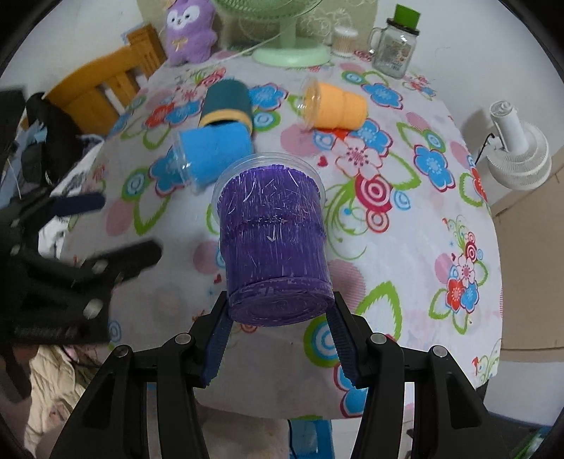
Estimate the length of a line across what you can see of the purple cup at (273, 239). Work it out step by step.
Real size ≈ 5.4 cm
Edge pixels: (219, 246), (325, 234)
Apparent size = √((325 - 219)² + (246 - 234)²) = 107 px
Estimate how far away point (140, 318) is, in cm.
19.9
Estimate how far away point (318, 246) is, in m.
0.102
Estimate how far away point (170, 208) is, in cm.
23.8
